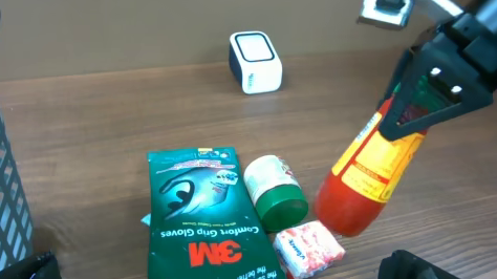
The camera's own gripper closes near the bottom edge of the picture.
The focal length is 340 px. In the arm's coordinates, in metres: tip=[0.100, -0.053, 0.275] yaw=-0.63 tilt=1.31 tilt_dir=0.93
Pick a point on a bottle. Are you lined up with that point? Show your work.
Bottle: pixel (370, 172)
Where the gripper would land if it went straight down: below the picture
Offset right in the picture ≈ 0.138 m
Offset up in the picture ≈ 0.167 m
Picture right, in the arm's axes = (cos(yaw), sin(yaw)) = (cos(-0.63), sin(-0.63)) = (0.808, -0.589)
Picture up, in the arm's axes = (-sin(yaw), cos(yaw)) = (0.589, 0.808)
Move = offset right × picture right + offset up × picture up = 0.138 × (0.808, -0.589) + 0.167 × (0.589, 0.808) = (0.210, 0.054) m
Target = tip + move = (0.100, -0.053) + (0.210, 0.054) = (0.310, 0.001) m
Distance to move = √(0.210² + 0.054²) = 0.217 m
Lined up (within 0.02 m)? 0.217 ≥ 0.02, so no
